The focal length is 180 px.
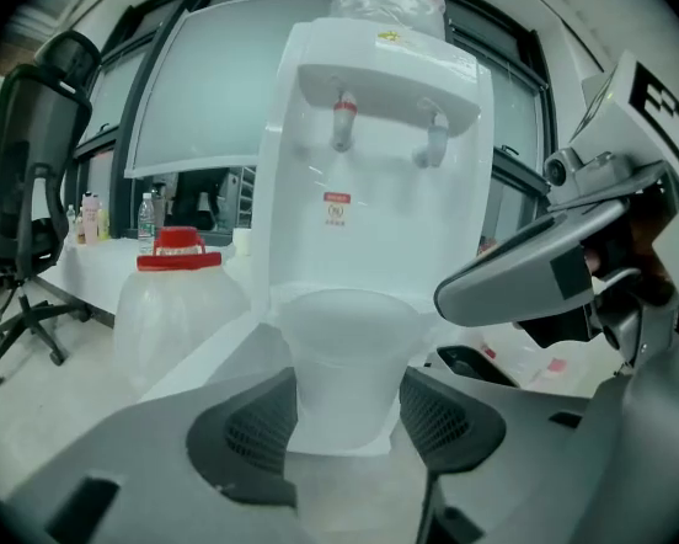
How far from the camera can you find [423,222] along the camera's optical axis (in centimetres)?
23.5

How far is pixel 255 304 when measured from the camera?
0.234m

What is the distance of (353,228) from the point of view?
238 mm

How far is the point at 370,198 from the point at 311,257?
10.9 centimetres

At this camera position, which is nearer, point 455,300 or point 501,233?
point 455,300

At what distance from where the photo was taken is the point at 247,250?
1.997 feet

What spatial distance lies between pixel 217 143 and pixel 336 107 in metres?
0.894

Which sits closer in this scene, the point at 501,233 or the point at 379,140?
the point at 379,140

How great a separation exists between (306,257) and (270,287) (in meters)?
0.061

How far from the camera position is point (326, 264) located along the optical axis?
248mm

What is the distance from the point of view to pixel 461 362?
51.9 cm

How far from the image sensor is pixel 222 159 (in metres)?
0.716

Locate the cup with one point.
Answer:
(345,362)

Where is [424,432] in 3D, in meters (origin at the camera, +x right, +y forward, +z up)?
(0.038, 0.063, -0.073)

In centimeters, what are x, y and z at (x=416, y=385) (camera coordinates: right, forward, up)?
(3.4, 7.1, -5.1)

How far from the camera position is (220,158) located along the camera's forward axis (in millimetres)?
713

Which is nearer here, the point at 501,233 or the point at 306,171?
the point at 306,171

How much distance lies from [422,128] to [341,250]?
0.201 meters
